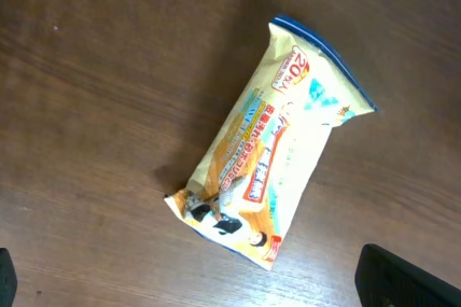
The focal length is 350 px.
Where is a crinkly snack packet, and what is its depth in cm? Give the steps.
Location: (274, 142)
Opposite edges: (212, 240), (333, 48)
Size in pixels = √((333 − 212)² + (240 − 48)²) = 227 px
Physical size ≈ 20.0 cm
Distance = focal length × physical size / size in pixels = 350 × 20.0 / 227 = 30.8 cm
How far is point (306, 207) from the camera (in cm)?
37.0
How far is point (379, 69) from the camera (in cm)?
35.9
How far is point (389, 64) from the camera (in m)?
0.36
